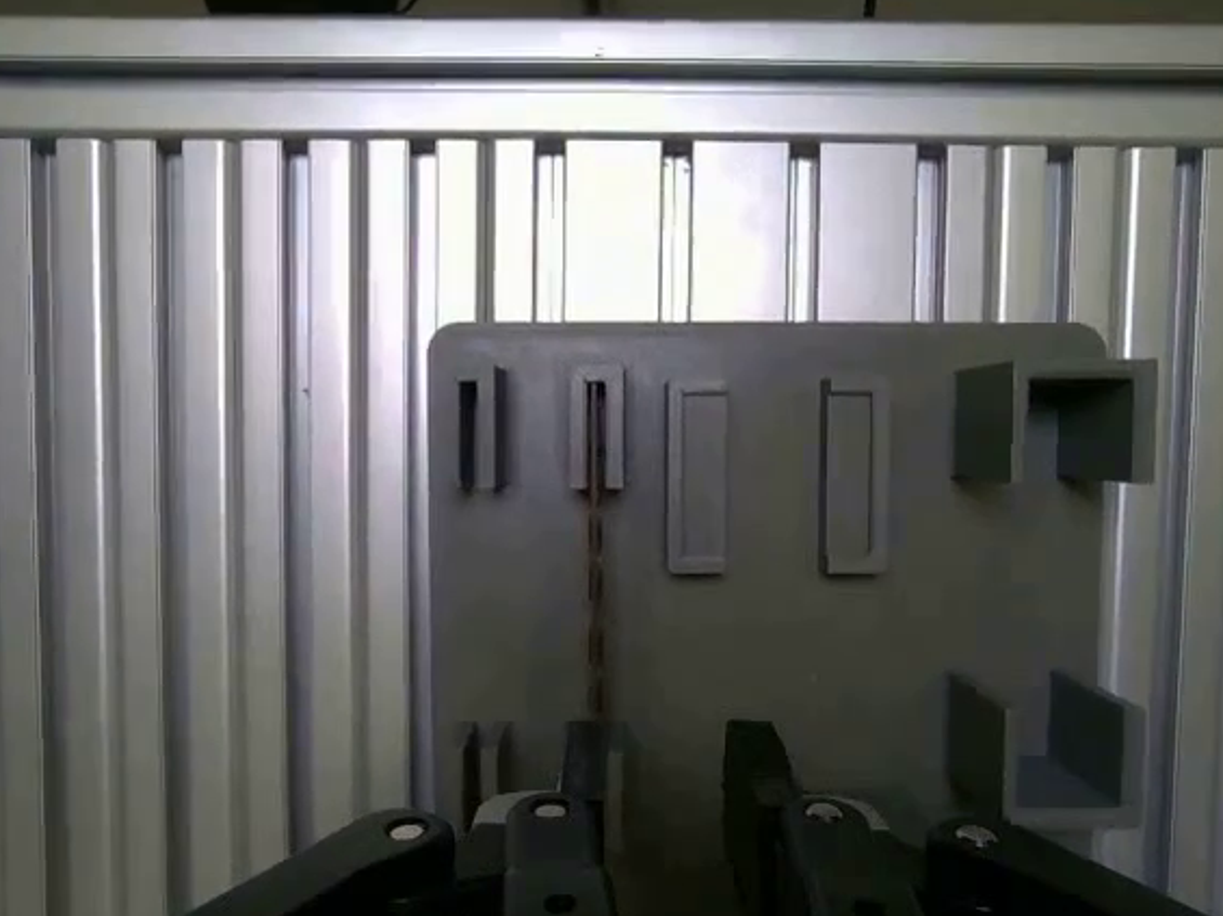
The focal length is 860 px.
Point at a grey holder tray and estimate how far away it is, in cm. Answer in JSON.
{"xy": [851, 509], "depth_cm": 25.5}
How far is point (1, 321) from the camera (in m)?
0.267
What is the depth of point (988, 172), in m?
0.263
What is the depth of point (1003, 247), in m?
0.264
